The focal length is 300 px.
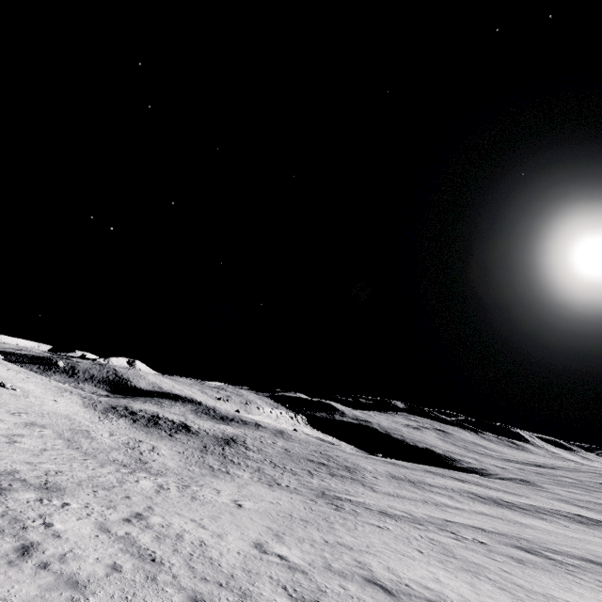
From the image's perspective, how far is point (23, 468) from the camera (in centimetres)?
1465

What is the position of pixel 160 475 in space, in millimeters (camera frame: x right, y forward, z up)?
(-10942, 23422, -13577)

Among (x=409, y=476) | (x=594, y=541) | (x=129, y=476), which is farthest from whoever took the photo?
(x=409, y=476)

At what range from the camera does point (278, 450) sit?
50531 mm

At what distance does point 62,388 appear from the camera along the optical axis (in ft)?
185

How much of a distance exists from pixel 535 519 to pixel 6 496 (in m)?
50.8

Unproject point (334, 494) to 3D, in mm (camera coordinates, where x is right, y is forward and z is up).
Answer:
(3094, 27891, -17911)

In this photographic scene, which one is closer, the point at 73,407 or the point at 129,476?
the point at 129,476

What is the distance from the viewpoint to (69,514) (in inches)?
379

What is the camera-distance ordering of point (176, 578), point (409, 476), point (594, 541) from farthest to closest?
point (409, 476) > point (594, 541) > point (176, 578)

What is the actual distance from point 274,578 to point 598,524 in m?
55.4

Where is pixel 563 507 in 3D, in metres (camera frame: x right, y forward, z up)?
(58.25, 66.69, -45.74)

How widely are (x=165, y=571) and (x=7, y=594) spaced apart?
3.10 m

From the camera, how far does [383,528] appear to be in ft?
56.1

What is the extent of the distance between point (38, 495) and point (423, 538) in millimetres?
17935

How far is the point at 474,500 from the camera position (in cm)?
4134

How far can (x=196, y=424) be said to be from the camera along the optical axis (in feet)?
183

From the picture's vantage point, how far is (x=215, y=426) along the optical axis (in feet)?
194

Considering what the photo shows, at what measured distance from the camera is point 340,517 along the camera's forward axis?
59.4 feet

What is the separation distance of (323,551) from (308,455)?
142 ft

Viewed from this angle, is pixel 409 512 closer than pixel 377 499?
Yes

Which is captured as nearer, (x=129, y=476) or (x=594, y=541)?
(x=129, y=476)

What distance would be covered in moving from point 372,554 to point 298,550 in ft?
10.8
